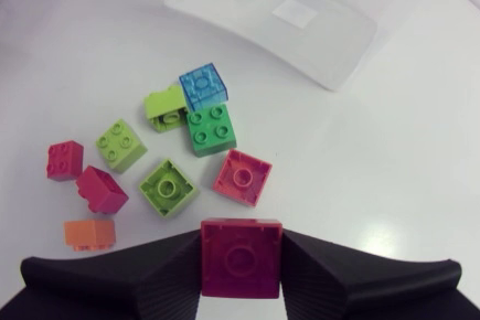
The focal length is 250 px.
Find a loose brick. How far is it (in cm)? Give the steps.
Location: (169, 189)
Edges: (150, 203), (182, 174)
Span in pixels = sqrt((182 - 150)**2 + (203 - 174)**2) = 43 px
Actual span ~ 3.2 cm
Depth = focal length * actual span / span in pixels = 250 * 3.2 / 43 = 18.6 cm
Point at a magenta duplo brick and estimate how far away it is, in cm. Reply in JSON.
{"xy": [241, 257], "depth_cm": 9.2}
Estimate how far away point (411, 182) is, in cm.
19.1
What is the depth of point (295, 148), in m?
0.199
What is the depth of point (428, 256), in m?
0.175
